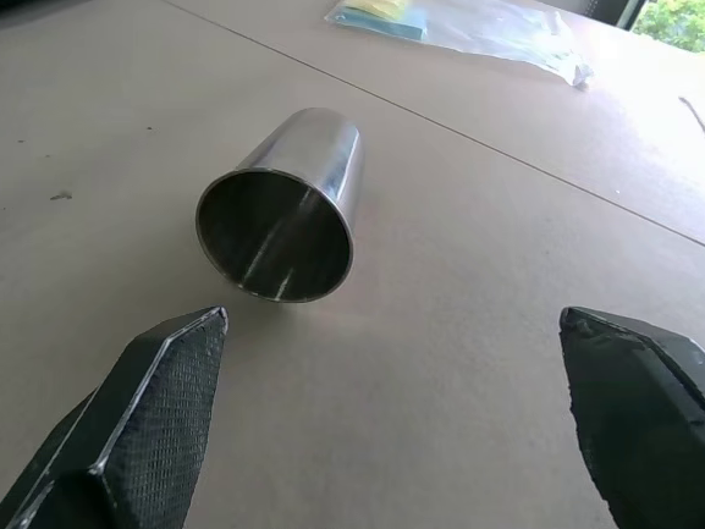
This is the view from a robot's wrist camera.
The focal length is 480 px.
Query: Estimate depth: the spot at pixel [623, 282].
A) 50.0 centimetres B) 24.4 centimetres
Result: B)
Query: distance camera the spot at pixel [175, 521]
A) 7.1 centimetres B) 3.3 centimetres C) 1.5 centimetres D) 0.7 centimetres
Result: A)
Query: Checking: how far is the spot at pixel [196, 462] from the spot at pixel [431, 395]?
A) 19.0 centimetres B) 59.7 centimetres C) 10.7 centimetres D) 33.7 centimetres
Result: C)
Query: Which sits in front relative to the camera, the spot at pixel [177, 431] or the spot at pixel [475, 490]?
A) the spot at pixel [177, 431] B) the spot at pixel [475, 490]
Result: A)
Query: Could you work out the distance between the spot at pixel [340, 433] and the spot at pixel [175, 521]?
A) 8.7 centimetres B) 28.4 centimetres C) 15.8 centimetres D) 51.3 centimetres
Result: A)
